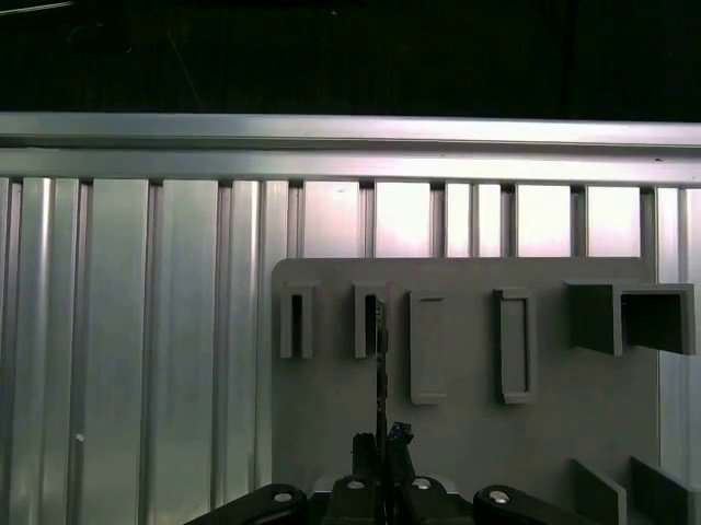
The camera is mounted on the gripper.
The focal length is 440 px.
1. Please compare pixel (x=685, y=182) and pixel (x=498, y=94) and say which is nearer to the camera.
pixel (x=685, y=182)
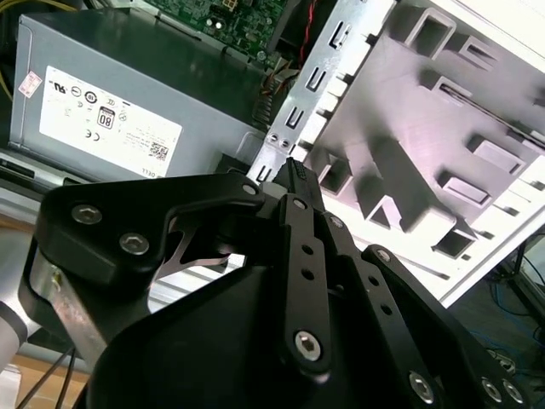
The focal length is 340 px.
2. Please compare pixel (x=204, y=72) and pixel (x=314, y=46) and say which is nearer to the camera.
pixel (x=314, y=46)
